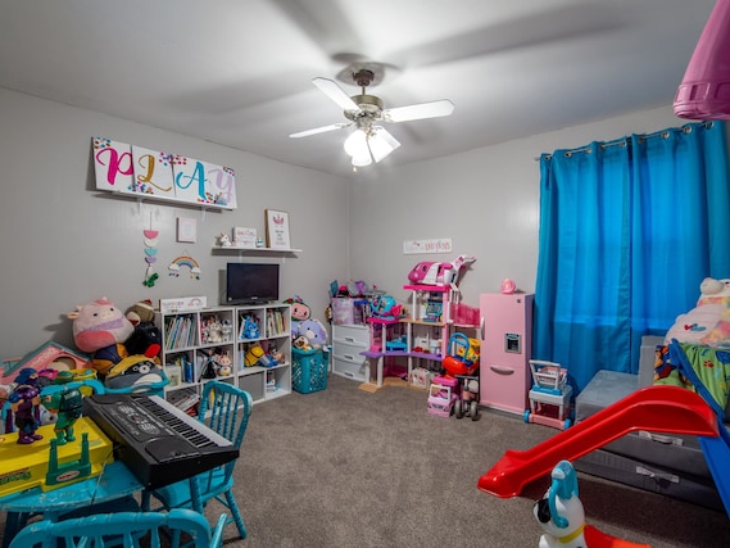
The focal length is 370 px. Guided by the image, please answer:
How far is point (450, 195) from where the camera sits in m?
3.93

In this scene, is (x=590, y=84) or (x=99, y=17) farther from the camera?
(x=590, y=84)

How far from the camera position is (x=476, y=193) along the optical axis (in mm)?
3752

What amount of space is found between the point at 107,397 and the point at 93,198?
1937mm

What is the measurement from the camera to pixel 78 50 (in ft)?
6.52

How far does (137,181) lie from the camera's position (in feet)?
9.51

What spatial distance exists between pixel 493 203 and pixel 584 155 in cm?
83

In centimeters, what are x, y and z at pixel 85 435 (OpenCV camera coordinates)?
(-81, 47, 105)

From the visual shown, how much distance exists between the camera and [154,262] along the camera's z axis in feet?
10.1

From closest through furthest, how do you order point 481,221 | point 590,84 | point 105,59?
point 105,59 < point 590,84 < point 481,221

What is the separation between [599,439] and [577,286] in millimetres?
1695

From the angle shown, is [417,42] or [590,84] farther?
[590,84]

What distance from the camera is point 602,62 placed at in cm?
220

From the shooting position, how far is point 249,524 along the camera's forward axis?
182 centimetres

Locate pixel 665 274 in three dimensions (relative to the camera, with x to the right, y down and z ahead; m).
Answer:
(2.16, 0.00, 2.74)

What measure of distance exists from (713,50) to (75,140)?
3417 millimetres

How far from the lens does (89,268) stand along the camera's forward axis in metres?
2.73

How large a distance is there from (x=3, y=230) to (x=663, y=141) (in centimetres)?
461

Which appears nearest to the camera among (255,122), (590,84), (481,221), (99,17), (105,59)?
(99,17)

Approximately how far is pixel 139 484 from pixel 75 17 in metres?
2.09

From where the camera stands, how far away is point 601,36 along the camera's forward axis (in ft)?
6.43

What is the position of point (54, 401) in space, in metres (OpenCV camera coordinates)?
(-0.97, 0.40, 1.14)

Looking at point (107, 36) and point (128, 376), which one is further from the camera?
point (128, 376)
